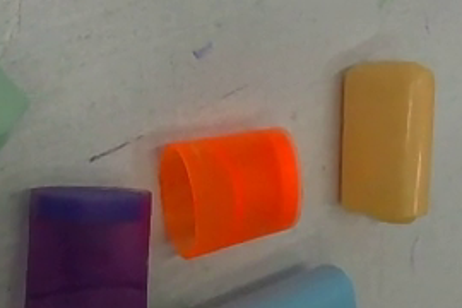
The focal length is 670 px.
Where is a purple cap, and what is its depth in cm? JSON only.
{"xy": [88, 262], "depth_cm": 13.6}
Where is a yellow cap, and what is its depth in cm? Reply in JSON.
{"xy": [389, 141], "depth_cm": 17.4}
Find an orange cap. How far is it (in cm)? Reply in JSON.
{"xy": [231, 190], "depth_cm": 15.3}
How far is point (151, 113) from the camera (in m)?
0.152
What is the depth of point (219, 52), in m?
0.159
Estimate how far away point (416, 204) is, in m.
0.177
